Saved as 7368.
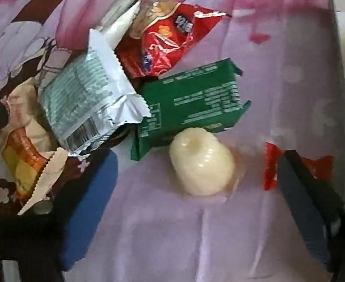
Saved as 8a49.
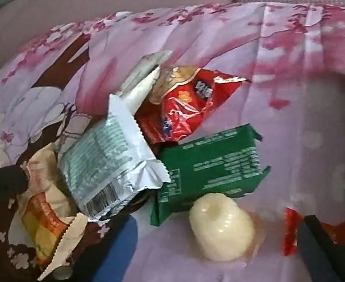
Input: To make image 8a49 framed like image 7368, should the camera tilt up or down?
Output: Down
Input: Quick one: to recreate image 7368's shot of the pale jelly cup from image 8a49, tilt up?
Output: No
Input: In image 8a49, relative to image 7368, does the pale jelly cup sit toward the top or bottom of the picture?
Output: Bottom
